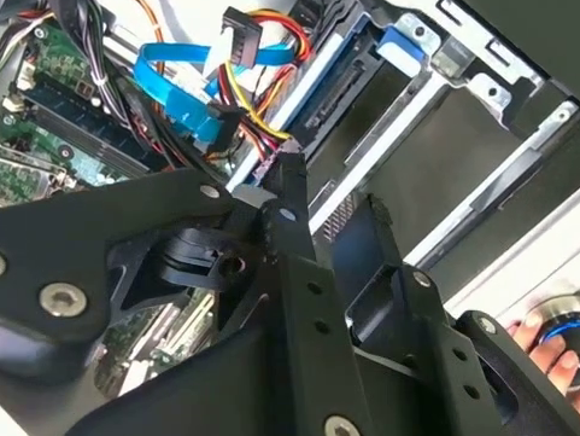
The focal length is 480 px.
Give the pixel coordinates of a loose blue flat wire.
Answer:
(158, 87)

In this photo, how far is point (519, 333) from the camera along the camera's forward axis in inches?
16.65

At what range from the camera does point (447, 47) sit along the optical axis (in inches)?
6.95

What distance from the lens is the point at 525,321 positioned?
1.409 ft

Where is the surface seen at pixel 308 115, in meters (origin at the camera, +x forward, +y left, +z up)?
(0.194, -0.007, 0.041)

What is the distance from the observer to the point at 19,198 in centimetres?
38.0

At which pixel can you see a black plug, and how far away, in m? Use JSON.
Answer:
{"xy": [242, 29], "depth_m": 0.178}

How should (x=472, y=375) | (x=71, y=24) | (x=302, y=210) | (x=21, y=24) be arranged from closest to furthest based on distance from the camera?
(x=472, y=375) < (x=302, y=210) < (x=71, y=24) < (x=21, y=24)

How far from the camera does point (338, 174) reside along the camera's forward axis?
204mm

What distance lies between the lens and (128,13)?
314 millimetres

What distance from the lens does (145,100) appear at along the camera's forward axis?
0.283m

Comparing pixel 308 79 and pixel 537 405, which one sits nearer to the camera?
pixel 537 405

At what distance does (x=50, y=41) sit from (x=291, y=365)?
323 mm

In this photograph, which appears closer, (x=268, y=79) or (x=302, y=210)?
(x=302, y=210)

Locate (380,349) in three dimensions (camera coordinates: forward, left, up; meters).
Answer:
(0.109, -0.021, -0.030)

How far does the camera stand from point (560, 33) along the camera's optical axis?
15.0 centimetres

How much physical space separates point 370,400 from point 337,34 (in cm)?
14.1

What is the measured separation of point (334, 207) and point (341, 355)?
0.448 ft

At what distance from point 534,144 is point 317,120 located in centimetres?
8.2
